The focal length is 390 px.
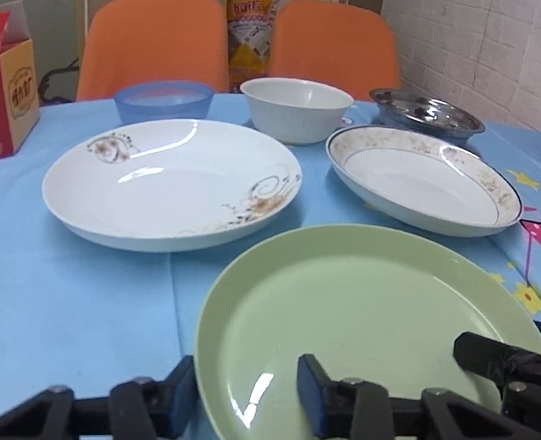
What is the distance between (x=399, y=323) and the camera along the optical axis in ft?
0.62

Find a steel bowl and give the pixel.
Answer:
(426,115)

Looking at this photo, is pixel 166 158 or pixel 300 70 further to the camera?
pixel 300 70

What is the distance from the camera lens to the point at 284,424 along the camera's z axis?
0.14 m

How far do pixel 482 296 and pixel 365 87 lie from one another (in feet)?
2.83

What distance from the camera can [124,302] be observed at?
0.599 feet

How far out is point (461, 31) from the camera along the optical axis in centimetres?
86.5

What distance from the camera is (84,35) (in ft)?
3.67

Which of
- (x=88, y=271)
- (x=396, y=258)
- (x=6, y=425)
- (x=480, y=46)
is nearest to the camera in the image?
(x=6, y=425)

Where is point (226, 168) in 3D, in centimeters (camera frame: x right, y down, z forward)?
(-3.4, -4.1, 30.4)

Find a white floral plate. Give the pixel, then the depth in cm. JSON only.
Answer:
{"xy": [170, 185], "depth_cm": 28.4}

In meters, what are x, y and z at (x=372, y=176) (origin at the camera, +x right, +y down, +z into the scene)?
(0.087, -0.039, 0.324)

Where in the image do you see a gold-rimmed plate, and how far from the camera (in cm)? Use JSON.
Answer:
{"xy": [421, 180], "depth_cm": 33.8}

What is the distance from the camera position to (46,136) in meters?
0.36

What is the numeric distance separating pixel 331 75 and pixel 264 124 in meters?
0.65

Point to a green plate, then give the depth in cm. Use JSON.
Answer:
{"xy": [358, 336], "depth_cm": 18.0}

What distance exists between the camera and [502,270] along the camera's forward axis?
0.794 feet

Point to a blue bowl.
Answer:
(163, 99)

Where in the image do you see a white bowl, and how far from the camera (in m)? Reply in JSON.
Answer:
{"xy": [296, 109], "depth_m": 0.334}

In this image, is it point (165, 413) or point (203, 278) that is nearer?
point (165, 413)

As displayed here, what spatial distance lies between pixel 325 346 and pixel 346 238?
7.5 cm

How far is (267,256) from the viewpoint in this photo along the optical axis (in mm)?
206

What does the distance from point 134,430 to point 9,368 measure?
0.12 m
